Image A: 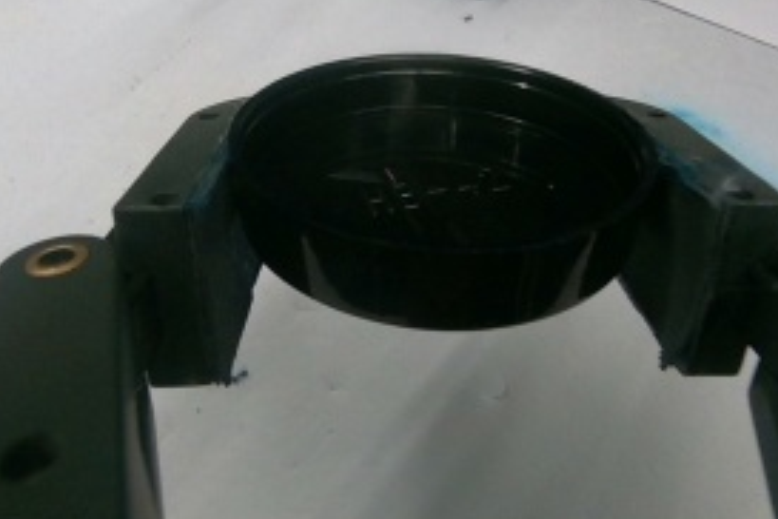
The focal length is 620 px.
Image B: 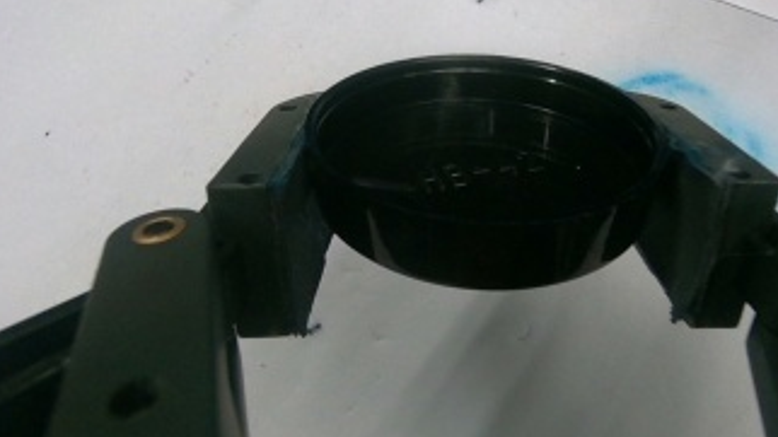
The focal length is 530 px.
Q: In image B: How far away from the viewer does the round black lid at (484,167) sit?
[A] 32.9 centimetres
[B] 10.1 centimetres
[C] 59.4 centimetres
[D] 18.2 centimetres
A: [B] 10.1 centimetres
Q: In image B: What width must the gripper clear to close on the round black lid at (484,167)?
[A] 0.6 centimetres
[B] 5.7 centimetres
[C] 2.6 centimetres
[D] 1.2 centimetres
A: [B] 5.7 centimetres
